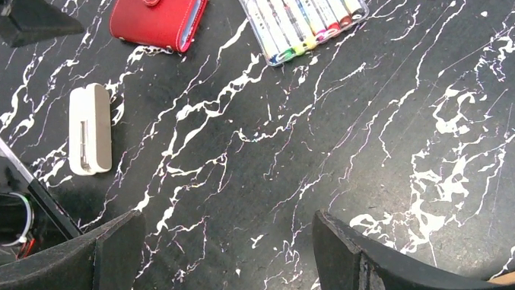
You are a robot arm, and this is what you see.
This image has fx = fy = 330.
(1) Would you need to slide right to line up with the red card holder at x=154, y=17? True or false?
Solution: false
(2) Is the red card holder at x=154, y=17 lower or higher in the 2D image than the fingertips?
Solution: higher
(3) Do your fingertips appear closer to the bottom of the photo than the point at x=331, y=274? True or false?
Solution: false
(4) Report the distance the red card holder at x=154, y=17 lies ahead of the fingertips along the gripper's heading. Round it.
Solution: roughly 30 cm
